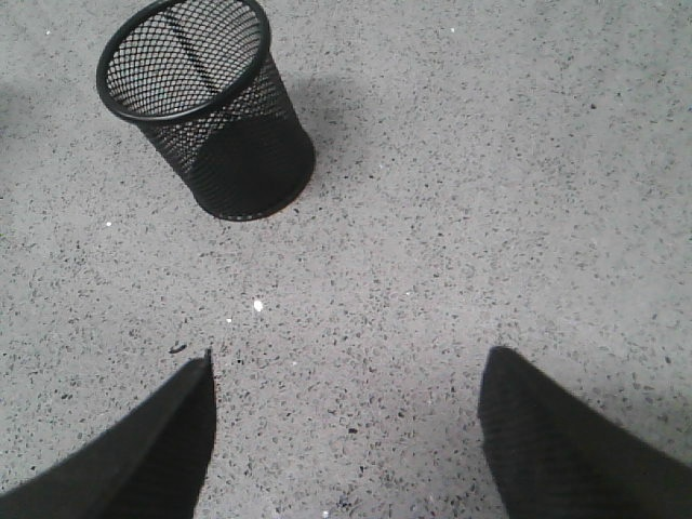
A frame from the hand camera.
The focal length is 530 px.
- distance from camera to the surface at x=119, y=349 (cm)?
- Around 29.3 cm.
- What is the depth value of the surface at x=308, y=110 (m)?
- Around 0.351 m.
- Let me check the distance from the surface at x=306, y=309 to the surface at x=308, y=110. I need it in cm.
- Around 14.1 cm.
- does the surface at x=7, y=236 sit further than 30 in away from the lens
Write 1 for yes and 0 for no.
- 0
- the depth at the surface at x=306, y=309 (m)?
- Around 0.283 m.
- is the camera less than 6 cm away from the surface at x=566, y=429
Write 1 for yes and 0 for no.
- 0
